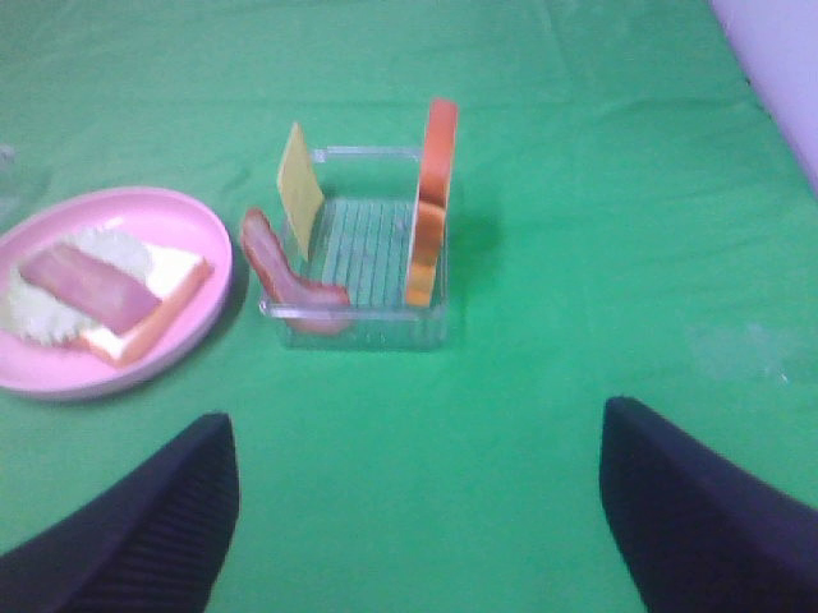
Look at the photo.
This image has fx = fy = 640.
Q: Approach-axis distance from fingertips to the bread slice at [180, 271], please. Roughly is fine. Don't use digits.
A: Thirty-eight centimetres
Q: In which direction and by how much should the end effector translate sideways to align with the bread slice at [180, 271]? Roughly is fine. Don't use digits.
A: Left seventeen centimetres
